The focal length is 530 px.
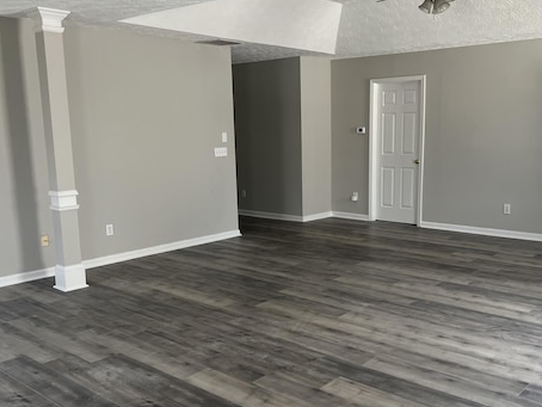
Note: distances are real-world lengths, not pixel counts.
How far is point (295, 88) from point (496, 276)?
4248mm

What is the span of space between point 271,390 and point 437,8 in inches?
153

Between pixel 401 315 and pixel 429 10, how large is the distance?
2983 millimetres

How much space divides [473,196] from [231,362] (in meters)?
4.92

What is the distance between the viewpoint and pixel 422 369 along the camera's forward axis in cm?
314

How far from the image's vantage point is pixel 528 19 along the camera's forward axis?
19.7ft

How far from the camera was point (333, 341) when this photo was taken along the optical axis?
11.8ft

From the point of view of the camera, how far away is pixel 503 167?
6.75 m

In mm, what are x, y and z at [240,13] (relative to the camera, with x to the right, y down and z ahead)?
(-335, -2112, 5980)

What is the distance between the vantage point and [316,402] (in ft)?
9.13

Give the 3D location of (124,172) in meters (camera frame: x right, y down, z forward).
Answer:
(-1.61, -0.34, 5.94)

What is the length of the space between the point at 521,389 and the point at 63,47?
4.82 meters

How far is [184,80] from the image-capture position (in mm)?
6416

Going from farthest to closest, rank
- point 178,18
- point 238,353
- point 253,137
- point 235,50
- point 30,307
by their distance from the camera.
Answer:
point 253,137 > point 235,50 > point 178,18 > point 30,307 > point 238,353

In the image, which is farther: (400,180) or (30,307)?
(400,180)

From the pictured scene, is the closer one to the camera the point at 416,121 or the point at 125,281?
the point at 125,281

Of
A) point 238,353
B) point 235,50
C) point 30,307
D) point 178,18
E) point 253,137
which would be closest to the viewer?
point 238,353

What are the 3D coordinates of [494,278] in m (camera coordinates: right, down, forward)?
(2.14, 0.72, 4.97)

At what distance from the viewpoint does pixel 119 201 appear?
19.5ft

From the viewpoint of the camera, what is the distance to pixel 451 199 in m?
7.27

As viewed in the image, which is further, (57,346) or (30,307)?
(30,307)

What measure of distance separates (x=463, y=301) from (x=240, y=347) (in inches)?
78.5

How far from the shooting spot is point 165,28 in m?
5.54
